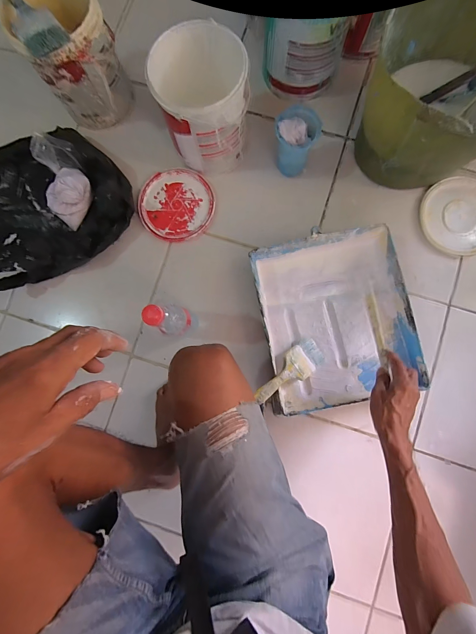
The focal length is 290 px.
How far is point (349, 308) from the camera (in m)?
0.566
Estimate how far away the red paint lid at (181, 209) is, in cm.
67.2
